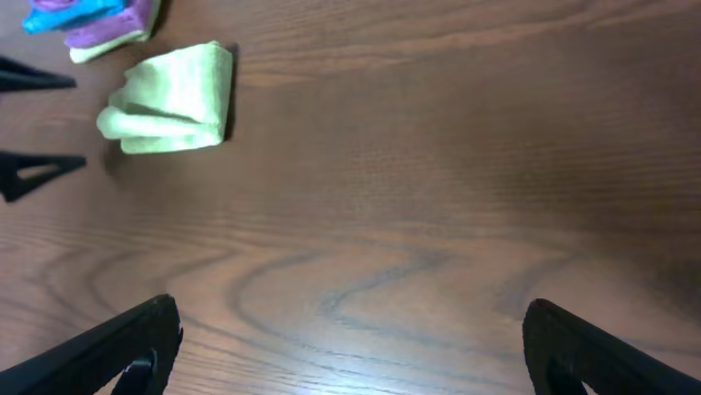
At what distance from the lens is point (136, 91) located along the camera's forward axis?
41.4 centimetres

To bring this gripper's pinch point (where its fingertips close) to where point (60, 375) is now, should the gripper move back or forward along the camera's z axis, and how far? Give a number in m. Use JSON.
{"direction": "back", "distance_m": 0.037}

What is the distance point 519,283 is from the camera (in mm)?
244

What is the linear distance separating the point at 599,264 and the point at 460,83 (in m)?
0.17

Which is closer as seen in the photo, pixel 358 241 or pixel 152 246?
pixel 358 241

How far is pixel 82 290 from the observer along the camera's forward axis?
15.89 inches

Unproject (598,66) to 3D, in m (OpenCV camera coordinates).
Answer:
(0.189, -0.097, 0.264)

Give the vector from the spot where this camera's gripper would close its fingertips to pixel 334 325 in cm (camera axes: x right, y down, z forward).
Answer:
(-1.0, 6.8, 18.9)

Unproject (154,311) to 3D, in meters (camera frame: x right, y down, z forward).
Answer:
(-0.046, 0.028, 0.085)

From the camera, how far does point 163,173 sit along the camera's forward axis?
0.41 metres

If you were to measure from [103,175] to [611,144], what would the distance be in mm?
534

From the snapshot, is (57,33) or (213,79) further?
(57,33)

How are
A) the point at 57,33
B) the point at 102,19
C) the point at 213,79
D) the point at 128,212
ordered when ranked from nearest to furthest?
the point at 213,79 < the point at 128,212 < the point at 102,19 < the point at 57,33

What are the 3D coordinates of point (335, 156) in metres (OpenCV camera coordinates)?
(-0.011, -0.037, 0.328)

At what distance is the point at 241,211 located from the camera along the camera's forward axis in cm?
35.1

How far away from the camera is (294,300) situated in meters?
0.30

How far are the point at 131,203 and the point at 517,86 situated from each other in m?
0.42

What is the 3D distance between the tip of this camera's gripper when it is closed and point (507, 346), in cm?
18.9

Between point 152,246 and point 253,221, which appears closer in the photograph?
point 253,221

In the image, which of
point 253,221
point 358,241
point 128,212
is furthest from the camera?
point 128,212

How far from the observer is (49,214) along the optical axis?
466 mm

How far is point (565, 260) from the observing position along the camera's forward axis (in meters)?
0.24

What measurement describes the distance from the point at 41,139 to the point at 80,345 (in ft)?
2.05

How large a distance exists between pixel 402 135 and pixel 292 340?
19.6cm

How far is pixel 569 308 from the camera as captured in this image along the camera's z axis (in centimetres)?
22.9

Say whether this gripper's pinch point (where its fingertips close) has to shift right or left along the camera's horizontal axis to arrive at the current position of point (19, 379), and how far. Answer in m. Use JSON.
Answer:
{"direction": "left", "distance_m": 0.051}
